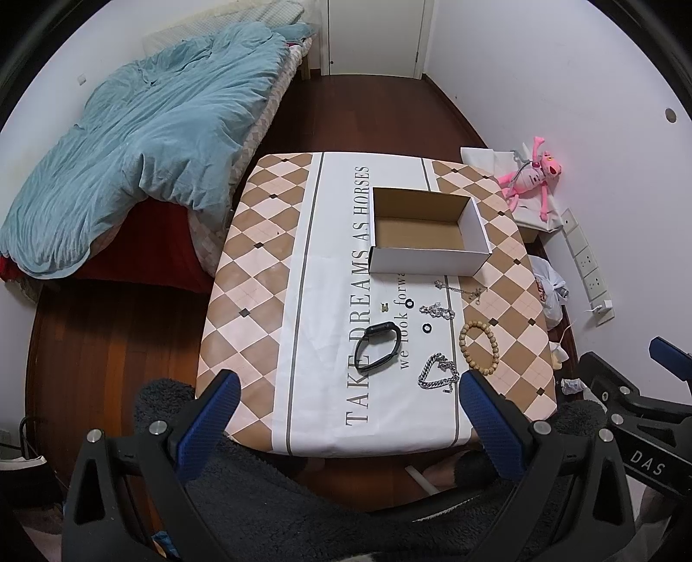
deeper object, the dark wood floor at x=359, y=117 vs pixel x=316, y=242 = dark wood floor at x=359, y=117
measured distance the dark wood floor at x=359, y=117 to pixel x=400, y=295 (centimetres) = 152.6
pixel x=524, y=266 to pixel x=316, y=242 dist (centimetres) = 39.1
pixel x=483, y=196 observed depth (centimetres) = 49.9
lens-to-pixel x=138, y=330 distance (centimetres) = 79.9
